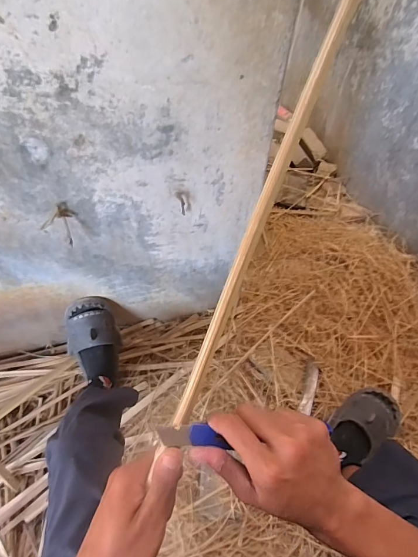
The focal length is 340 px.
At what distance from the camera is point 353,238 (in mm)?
1311

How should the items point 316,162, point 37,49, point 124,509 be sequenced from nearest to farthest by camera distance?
1. point 124,509
2. point 37,49
3. point 316,162

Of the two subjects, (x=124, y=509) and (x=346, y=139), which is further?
(x=346, y=139)

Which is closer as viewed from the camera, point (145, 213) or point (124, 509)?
point (124, 509)

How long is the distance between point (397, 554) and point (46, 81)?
2.289ft

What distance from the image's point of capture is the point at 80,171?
2.067 ft

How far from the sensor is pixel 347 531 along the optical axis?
11.16 inches

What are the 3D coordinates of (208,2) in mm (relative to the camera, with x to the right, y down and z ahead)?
(-3, -372, 493)

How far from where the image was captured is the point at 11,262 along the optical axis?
2.457ft

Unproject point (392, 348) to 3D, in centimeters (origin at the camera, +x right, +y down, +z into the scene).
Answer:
(55.1, 21.8, 103.7)

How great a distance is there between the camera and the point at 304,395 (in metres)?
0.946

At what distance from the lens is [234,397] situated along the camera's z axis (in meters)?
0.952

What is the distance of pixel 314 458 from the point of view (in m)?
0.280

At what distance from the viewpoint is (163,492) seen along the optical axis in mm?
274

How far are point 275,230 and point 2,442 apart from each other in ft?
3.819

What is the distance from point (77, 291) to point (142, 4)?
24.25 inches

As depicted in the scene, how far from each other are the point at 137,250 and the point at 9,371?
1.804 ft

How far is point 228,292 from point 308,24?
1828 mm

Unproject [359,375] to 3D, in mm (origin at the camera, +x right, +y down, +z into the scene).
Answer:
(426, 280, 968)

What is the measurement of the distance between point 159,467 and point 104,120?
0.532 m

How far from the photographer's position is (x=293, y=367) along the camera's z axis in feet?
3.241

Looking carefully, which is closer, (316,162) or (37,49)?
(37,49)

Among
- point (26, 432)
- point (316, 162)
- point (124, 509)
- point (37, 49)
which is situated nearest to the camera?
point (124, 509)
